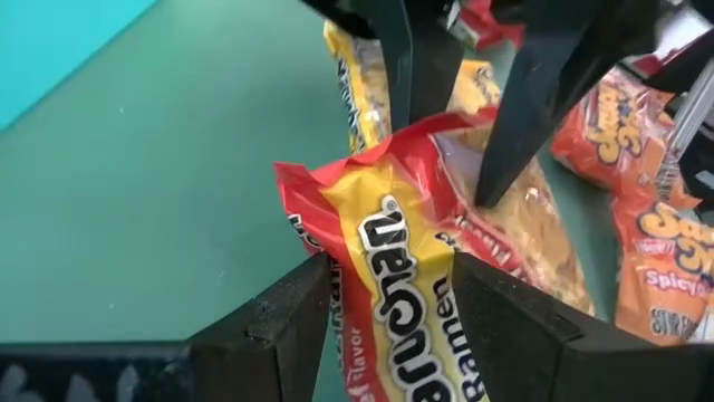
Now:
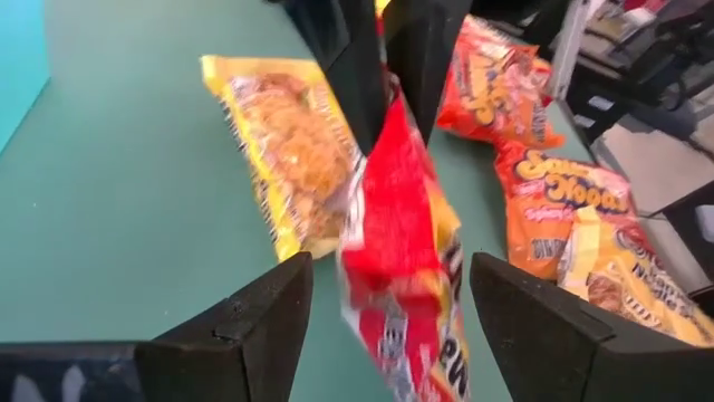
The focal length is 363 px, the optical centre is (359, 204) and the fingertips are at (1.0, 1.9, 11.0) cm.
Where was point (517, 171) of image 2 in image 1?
[640, 223]
